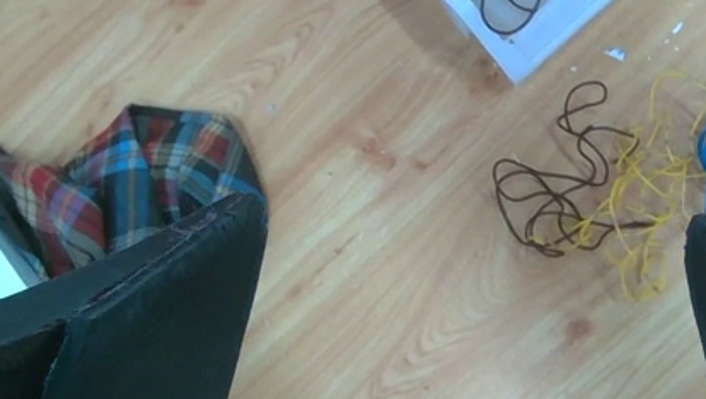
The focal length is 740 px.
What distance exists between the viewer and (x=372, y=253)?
0.483 m

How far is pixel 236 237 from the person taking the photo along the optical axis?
0.139 meters

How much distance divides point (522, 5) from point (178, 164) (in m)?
0.248

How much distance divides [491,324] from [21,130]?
365 millimetres

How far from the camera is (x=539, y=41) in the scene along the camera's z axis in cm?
42.3

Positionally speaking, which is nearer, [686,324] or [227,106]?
[686,324]

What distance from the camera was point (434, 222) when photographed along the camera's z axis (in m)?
0.472

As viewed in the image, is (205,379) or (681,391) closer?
(205,379)

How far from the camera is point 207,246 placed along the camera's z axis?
125 millimetres

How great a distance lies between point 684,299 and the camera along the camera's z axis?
421mm

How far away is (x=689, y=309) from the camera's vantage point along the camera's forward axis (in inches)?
16.52

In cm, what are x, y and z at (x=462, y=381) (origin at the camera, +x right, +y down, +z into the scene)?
(6.9, 11.1, 45.8)

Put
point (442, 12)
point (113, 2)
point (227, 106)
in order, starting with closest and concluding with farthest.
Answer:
1. point (442, 12)
2. point (227, 106)
3. point (113, 2)

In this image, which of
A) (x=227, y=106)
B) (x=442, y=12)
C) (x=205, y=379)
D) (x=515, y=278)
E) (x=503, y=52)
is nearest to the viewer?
(x=205, y=379)

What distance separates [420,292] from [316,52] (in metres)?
0.177

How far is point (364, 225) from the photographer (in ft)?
1.595

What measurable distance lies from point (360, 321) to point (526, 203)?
5.06 inches

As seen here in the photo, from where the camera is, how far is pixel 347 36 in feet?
1.646

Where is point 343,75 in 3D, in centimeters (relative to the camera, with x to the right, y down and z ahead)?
(-0.5, -8.4, 50.0)

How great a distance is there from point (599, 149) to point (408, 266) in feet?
0.465

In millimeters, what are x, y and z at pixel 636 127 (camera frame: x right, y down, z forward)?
(177, -44, 437)

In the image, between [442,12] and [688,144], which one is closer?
[688,144]
